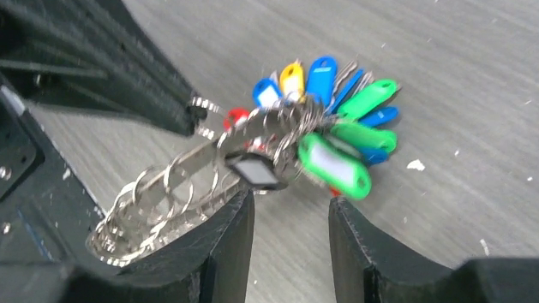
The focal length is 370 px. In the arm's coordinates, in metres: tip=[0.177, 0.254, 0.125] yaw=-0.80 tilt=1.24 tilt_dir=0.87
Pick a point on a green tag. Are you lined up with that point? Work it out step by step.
Green tag: pixel (327, 163)
Spot straight below the gripper: (340, 239)
Offset right in the image: about 0.012 m (as if seen from straight overhead; perspective puts the point's pixel left of the landing spot)
Offset up in the image: about 0.022 m
Image right, in the arm's axes = (cos(yaw), sin(yaw)) = (cos(-0.80), sin(-0.80)) = (0.697, -0.717)
Image up, in the arm's axes = (-sin(yaw), cos(yaw)) = (0.717, 0.697)
Move = offset right * image right + offset up * image up = 0.012 * (0.697, -0.717) + 0.022 * (0.717, 0.697) = (0.024, 0.007) m
Target = tip + move = (0.177, 0.254) + (0.024, 0.007) = (0.201, 0.261) m
Distance to move = sqrt(0.024^2 + 0.007^2) = 0.025 m
Lined up (within 0.02 m)? 0.025 >= 0.02, so no
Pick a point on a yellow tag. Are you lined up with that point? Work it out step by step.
Yellow tag: pixel (292, 74)
Spot straight below the gripper: (340, 239)
Offset right in the image: about -0.029 m
Offset up in the image: about 0.125 m
Image right, in the arm's axes = (cos(yaw), sin(yaw)) = (cos(-0.80), sin(-0.80)) = (0.697, -0.717)
Image up, in the arm's axes = (-sin(yaw), cos(yaw)) = (0.717, 0.697)
Move = offset right * image right + offset up * image up = -0.029 * (0.697, -0.717) + 0.125 * (0.717, 0.697) = (0.069, 0.108) m
Target = tip + move = (0.177, 0.254) + (0.069, 0.108) = (0.246, 0.362) m
Distance to move = sqrt(0.069^2 + 0.108^2) = 0.128 m
Lined up (within 0.02 m)? 0.128 >= 0.02, so no
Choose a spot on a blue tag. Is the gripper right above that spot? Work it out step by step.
Blue tag: pixel (323, 69)
Spot straight below the gripper: (340, 239)
Offset right in the image: about -0.005 m
Offset up in the image: about 0.123 m
Image right, in the arm's axes = (cos(yaw), sin(yaw)) = (cos(-0.80), sin(-0.80)) = (0.697, -0.717)
Image up, in the arm's axes = (-sin(yaw), cos(yaw)) = (0.717, 0.697)
Move = offset right * image right + offset up * image up = -0.005 * (0.697, -0.717) + 0.123 * (0.717, 0.697) = (0.085, 0.089) m
Target = tip + move = (0.177, 0.254) + (0.085, 0.089) = (0.262, 0.343) m
Distance to move = sqrt(0.085^2 + 0.089^2) = 0.123 m
Lined up (within 0.02 m)? 0.123 >= 0.02, so no
